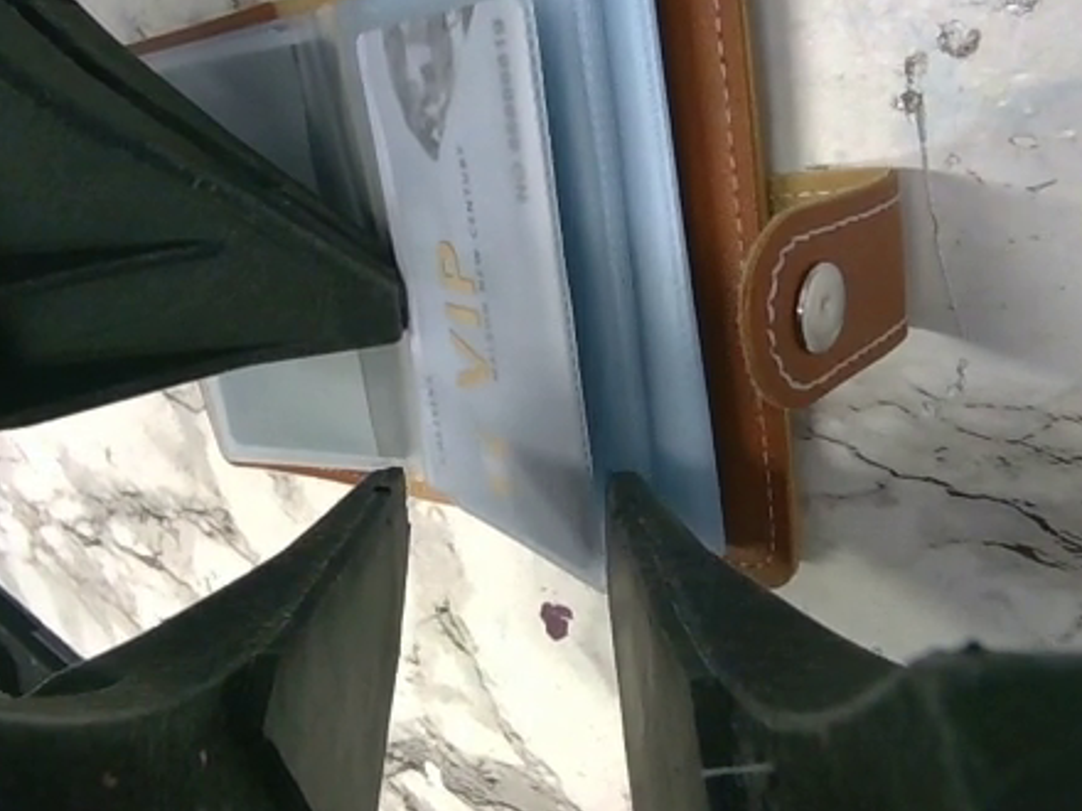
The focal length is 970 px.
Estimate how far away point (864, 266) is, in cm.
11.9
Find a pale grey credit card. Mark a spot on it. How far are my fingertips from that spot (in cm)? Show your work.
Where the fingertips would meet: pixel (503, 492), depth ≈ 14.9 cm
Pale grey credit card: pixel (453, 89), depth ≈ 15.1 cm
Forward = object depth - fingertip depth = 15.1 - 14.9 = 0.2 cm
Right of the fingertips ≈ -0.8 cm
Down from the fingertips ≈ -6.3 cm
Total distance = sqrt(forward^2 + right^2 + down^2) = sqrt(0.2^2 + (-0.8)^2 + (-6.3)^2) = 6.4 cm
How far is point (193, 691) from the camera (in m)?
0.07
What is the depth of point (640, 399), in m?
0.15
